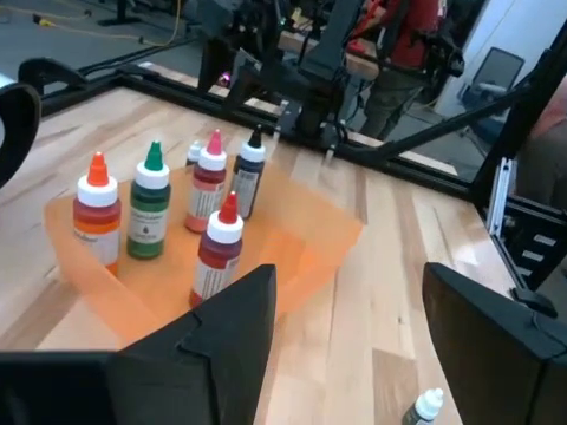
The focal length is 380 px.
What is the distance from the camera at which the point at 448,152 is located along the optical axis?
10.335 ft

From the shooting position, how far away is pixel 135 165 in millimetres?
538

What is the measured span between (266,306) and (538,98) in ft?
2.433

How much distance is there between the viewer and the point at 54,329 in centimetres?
31.0

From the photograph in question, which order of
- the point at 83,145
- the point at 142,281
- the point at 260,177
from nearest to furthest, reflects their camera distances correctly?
1. the point at 142,281
2. the point at 260,177
3. the point at 83,145

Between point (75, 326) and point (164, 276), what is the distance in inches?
3.42

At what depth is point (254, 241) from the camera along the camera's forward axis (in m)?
0.464

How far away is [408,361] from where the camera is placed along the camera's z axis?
36.7cm

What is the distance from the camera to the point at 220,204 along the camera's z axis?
0.436 metres

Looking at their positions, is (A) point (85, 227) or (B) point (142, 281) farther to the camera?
(B) point (142, 281)

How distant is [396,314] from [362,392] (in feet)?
0.387

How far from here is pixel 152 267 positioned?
1.273 ft

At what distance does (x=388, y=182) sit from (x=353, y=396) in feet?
1.567

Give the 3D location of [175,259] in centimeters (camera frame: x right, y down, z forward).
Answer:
(-11.0, 4.8, 40.5)

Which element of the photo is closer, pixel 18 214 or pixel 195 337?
pixel 195 337

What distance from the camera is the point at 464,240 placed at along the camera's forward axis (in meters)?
0.613

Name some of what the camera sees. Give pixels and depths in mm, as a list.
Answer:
- orange sheet (315, 241): 474 mm

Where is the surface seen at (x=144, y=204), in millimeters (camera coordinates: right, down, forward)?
(-123, -7, 354)
